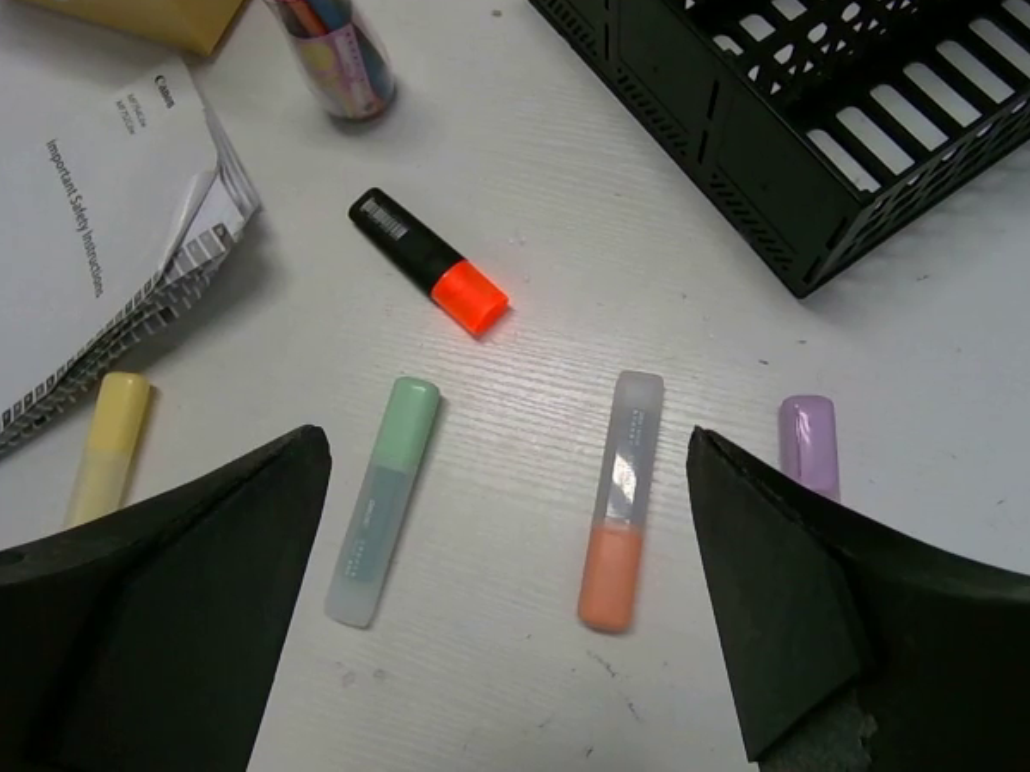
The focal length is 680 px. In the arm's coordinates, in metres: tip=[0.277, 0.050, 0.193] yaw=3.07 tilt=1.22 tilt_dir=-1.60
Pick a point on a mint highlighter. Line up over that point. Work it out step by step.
Mint highlighter: pixel (415, 398)
Spot straight below the gripper: (563, 528)
Gap right in the image ≈ -0.070 m
Gap up in the image ≈ 0.060 m
Image right, in the arm's axes = (cos(yaw), sin(yaw)) = (cos(3.07), sin(3.07)) = (-0.997, 0.072)
Image up, in the arm's axes = (-sin(yaw), cos(yaw)) = (-0.072, -0.997)
Move = gap right · image right + gap up · image up = -0.070 · (-0.997, 0.072) + 0.060 · (-0.072, -0.997) = (0.065, -0.065) m
Target = tip + move = (0.277, 0.050) + (0.065, -0.065) = (0.342, -0.015) m
Distance to move = √(0.065² + (-0.065)²) = 0.092 m
Lined up before the move (within 0.02 m)? 0.092 ≥ 0.02, so no
